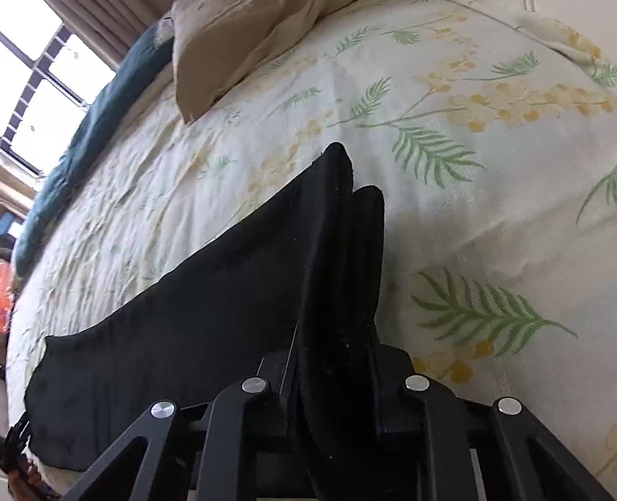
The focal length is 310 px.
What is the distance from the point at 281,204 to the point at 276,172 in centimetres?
4.8

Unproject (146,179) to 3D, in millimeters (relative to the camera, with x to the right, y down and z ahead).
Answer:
(-223, -96, 367)

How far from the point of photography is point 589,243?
0.081m

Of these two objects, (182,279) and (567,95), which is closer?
(567,95)

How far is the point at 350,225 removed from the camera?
133 millimetres

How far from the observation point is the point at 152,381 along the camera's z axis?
183 mm

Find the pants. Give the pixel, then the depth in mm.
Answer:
(214, 296), 165 mm

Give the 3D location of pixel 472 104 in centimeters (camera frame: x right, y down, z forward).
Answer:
(8.9, -8.2, 13.6)

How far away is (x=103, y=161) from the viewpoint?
2.084 feet

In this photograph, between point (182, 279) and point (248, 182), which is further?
point (248, 182)

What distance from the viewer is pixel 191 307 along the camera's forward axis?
0.174 metres

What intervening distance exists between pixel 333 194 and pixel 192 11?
0.451 m

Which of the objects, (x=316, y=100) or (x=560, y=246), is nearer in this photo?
(x=560, y=246)

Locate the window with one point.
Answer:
(11, 58)

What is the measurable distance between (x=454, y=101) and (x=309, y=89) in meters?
0.128

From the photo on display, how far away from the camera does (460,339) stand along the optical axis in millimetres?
103

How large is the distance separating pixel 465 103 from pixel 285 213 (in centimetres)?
11.8

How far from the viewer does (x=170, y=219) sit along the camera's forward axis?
268 mm

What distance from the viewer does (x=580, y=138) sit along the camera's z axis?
94 millimetres
